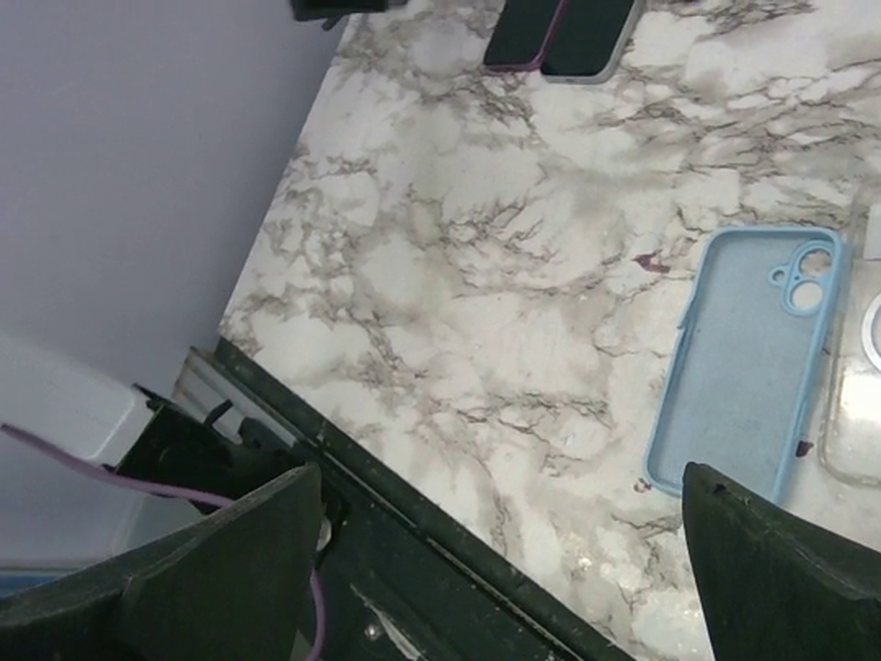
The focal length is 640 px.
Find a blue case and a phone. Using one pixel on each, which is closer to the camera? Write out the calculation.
Blue case: at (752, 330), depth ≈ 34.4 cm
Phone: at (593, 31), depth ≈ 46.2 cm
Compare the depths: 34.4 < 46.2
Answer: blue case
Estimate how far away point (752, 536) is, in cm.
10.1
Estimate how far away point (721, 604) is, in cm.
11.8
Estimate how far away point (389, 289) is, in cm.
55.4
